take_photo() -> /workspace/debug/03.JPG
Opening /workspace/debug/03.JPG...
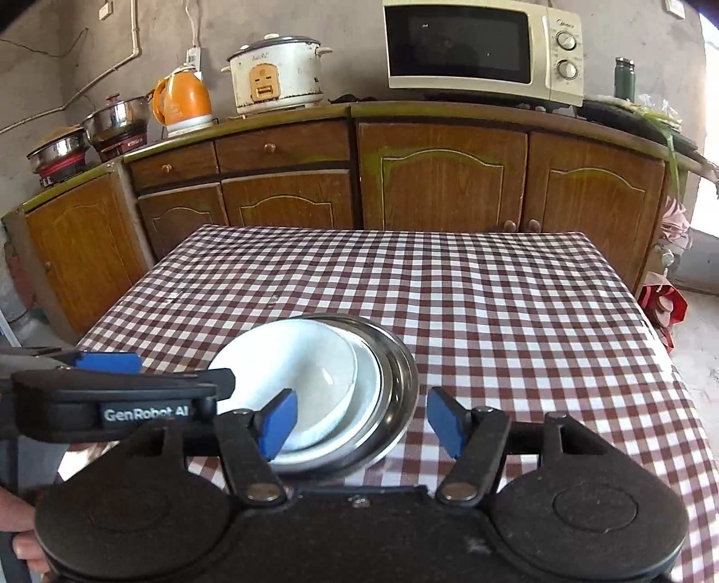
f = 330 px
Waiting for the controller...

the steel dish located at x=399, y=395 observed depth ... 11.5 inches
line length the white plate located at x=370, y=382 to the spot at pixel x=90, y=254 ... 45.7 inches
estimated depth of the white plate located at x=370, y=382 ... 10.8 inches
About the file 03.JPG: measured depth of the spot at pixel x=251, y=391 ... 11.5 inches
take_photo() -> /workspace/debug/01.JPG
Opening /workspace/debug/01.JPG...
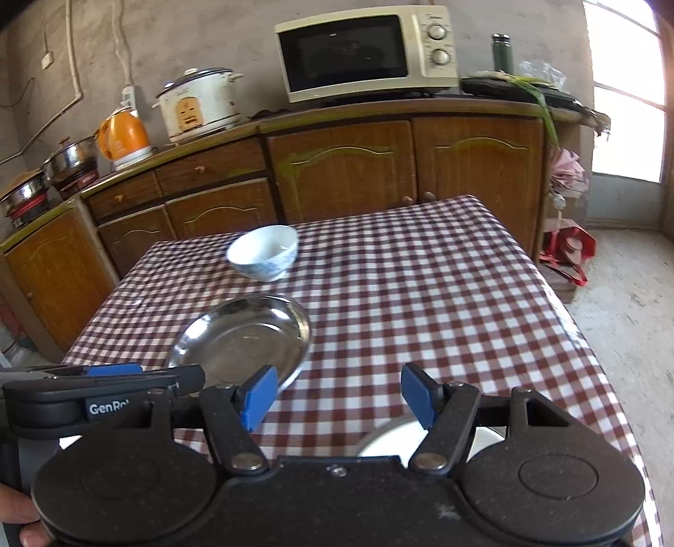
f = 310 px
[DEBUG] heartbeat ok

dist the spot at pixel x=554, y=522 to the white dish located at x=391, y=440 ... 9.0 inches
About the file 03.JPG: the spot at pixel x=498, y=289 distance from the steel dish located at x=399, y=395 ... 10.6 inches
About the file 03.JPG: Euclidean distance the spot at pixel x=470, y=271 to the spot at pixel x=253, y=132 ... 24.5 inches
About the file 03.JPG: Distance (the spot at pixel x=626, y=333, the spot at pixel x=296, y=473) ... 17.5 inches
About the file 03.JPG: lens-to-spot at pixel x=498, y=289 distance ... 18.5 inches
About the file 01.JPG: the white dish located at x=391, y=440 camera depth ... 9.6 inches
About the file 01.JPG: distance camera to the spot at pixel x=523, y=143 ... 26.0 inches
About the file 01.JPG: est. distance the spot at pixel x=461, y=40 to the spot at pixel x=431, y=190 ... 29.4 inches
